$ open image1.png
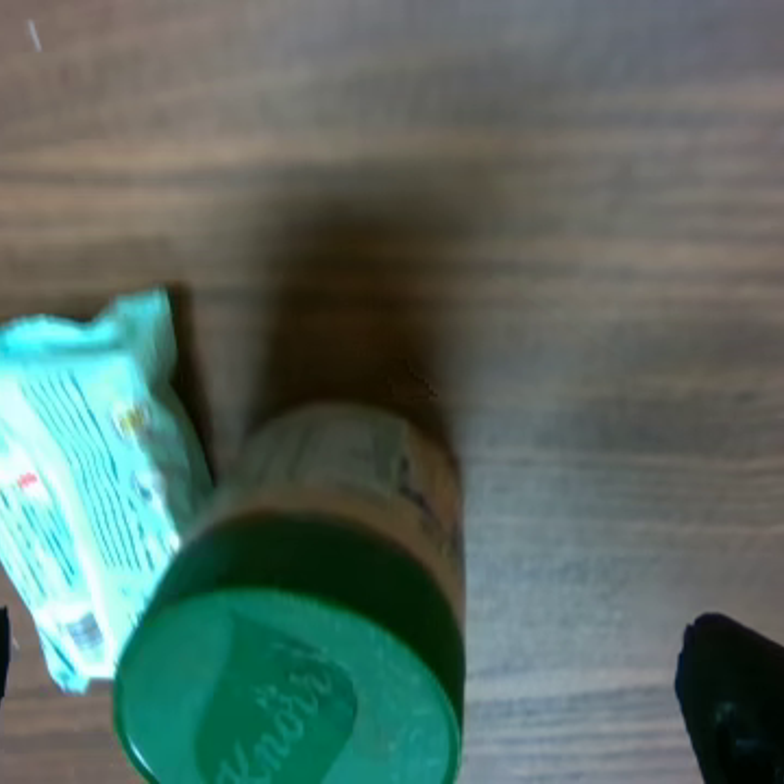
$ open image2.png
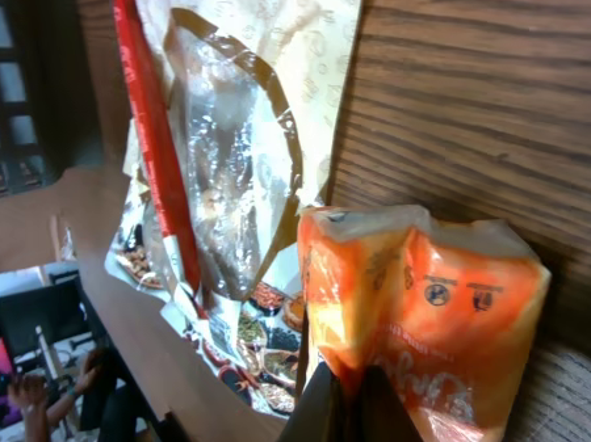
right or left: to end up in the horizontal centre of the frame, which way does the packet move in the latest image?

left

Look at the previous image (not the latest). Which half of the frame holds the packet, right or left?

left

